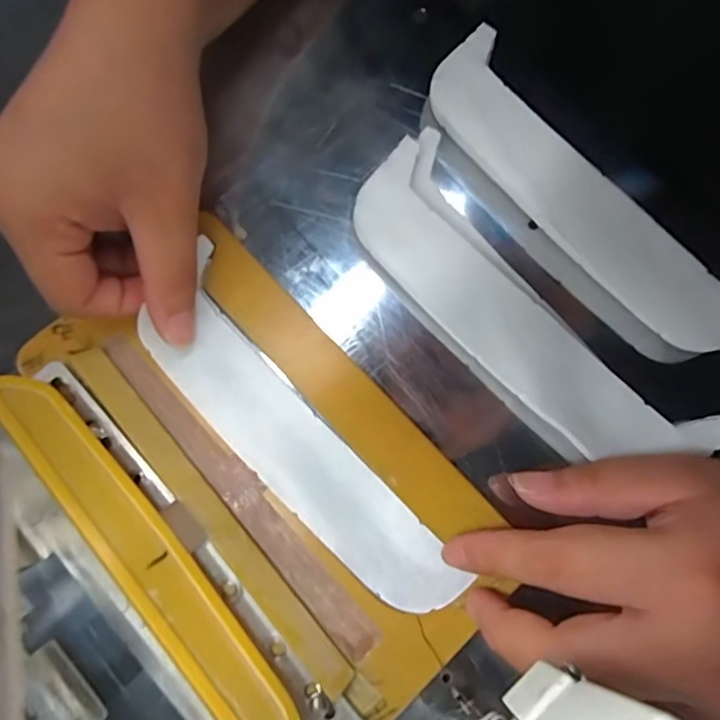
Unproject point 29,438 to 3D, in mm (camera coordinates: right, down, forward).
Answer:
(-129, 31, 203)

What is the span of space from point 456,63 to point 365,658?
11.21 inches

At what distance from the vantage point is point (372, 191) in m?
0.268

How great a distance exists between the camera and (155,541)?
20.8 cm

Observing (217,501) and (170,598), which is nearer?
(170,598)

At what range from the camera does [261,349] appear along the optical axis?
257 mm

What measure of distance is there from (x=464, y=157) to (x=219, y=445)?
0.620ft

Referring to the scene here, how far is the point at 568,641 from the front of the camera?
0.192 m

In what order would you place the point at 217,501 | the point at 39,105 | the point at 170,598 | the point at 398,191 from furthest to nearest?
the point at 398,191
the point at 217,501
the point at 170,598
the point at 39,105

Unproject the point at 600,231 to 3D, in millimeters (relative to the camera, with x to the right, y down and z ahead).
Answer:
(113, -61, 272)

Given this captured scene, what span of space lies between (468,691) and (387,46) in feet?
1.046

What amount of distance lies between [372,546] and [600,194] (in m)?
0.196

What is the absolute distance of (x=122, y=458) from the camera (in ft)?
0.745

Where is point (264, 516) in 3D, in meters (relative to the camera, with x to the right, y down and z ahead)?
(-0.043, 0.069, 0.241)

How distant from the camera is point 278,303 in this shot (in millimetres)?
263

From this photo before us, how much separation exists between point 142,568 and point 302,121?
0.228 m

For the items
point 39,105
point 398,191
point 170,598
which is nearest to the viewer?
point 39,105

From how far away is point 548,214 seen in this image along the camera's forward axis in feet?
0.897

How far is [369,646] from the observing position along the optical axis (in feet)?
0.762

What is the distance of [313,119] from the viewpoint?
0.288 m

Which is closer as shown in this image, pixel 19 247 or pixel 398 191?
pixel 19 247

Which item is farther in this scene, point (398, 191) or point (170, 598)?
point (398, 191)

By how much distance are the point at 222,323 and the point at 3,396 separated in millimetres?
95
